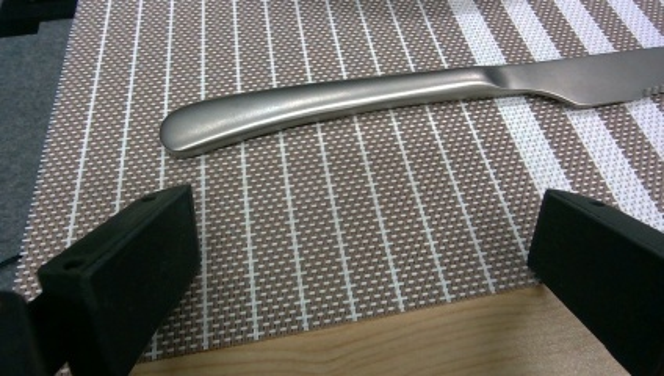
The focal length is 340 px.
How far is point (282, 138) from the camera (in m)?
0.111
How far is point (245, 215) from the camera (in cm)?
10.0
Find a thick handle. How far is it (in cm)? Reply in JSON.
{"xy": [218, 121], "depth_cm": 10.8}
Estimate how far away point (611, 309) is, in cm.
6.5
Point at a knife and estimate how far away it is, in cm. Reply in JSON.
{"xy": [606, 79], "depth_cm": 12.0}
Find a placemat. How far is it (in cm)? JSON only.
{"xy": [367, 209], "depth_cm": 10.1}
